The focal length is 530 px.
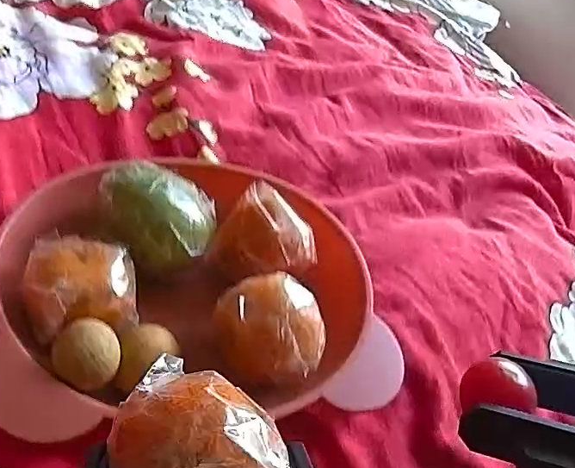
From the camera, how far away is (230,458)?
0.10 meters

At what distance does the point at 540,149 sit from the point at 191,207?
332 mm

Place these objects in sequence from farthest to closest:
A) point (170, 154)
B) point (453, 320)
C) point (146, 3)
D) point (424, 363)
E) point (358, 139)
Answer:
point (146, 3)
point (358, 139)
point (170, 154)
point (453, 320)
point (424, 363)

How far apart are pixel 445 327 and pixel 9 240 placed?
0.20 meters

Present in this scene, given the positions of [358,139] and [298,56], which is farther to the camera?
[298,56]

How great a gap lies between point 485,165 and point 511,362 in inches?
9.06

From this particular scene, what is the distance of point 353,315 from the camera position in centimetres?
21.8

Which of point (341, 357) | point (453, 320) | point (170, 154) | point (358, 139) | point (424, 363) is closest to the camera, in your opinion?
point (341, 357)

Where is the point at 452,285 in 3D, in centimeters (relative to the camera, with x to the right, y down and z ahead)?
(8.6, 2.4, 26.5)

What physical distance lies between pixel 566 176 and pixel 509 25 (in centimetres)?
150.2

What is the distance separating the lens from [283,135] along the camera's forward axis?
314 mm

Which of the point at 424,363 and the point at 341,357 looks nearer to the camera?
the point at 341,357

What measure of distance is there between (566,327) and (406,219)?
116 millimetres

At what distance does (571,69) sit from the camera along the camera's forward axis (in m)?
1.57

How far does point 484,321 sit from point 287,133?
0.15m

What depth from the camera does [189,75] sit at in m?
0.31

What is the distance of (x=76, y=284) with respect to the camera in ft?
0.57

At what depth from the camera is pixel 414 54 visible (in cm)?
52.4

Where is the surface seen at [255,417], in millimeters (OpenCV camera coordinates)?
(-6, 38, 106)

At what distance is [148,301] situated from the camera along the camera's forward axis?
0.672ft

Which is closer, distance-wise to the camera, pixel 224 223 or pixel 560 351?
pixel 224 223

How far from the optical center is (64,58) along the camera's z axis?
0.30 meters

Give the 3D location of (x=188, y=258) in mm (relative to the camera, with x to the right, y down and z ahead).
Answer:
(-39, 9, 205)
